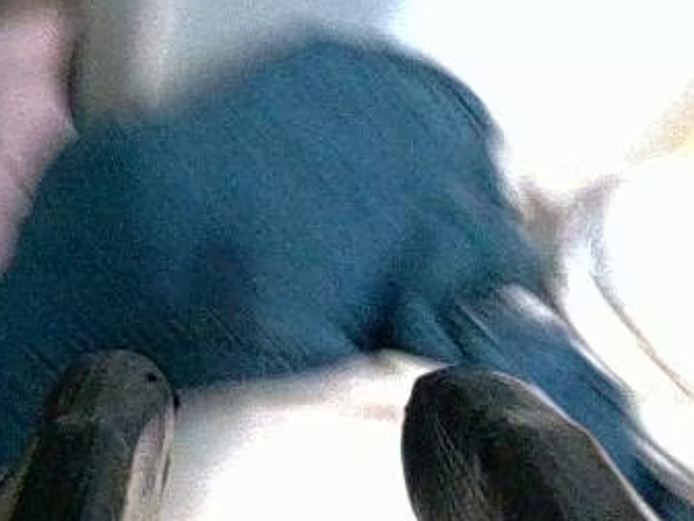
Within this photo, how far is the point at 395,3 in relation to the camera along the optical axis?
0.260 m

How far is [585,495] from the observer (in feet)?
0.236

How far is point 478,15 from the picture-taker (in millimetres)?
253

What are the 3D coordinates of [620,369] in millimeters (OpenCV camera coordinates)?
(80, 32, 259)

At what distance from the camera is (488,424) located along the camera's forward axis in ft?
0.273

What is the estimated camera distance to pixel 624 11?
0.287 meters

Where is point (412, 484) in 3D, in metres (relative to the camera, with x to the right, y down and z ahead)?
(0.008, 0.028, 0.105)

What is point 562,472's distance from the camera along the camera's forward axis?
2.93 inches

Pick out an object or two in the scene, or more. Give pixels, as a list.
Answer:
- blue garment (265, 238)

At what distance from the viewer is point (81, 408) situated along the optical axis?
0.077 m

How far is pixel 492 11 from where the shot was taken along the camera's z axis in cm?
25.3

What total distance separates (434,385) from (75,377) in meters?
0.041
